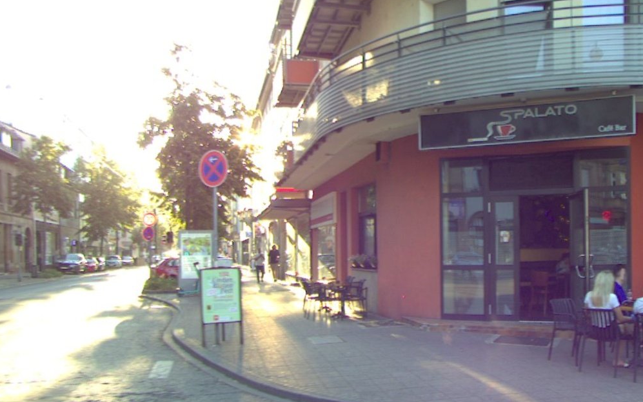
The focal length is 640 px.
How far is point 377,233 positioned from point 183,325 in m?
4.62

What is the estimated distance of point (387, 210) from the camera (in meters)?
13.8

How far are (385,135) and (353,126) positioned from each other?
85 cm

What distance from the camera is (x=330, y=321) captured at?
13.0 meters

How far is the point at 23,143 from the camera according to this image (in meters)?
58.0

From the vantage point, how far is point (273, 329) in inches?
471

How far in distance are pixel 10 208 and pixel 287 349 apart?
43496 millimetres

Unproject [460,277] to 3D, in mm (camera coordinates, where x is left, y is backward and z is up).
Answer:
(-2803, -12594, -1457)

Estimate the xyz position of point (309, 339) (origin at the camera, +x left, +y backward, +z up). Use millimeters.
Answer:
(193, -10711, -2246)

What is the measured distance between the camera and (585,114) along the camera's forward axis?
32.6ft

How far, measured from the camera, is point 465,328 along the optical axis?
1108 centimetres

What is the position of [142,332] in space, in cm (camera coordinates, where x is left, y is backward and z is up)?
(355, -1282, -252)

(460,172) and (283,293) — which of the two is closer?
(460,172)

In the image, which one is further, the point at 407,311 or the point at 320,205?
the point at 320,205

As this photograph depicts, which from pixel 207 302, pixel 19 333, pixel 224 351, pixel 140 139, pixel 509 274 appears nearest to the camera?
pixel 224 351

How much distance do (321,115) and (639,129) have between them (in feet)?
20.0

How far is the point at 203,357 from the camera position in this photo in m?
9.75

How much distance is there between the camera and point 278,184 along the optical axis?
24.6 metres

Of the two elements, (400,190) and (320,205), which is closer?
(400,190)

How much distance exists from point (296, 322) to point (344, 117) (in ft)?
13.3

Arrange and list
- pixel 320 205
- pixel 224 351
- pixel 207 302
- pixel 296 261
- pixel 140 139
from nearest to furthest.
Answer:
pixel 224 351 → pixel 207 302 → pixel 320 205 → pixel 140 139 → pixel 296 261

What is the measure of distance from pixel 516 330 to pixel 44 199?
44.7 meters

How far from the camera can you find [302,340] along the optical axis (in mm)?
10537
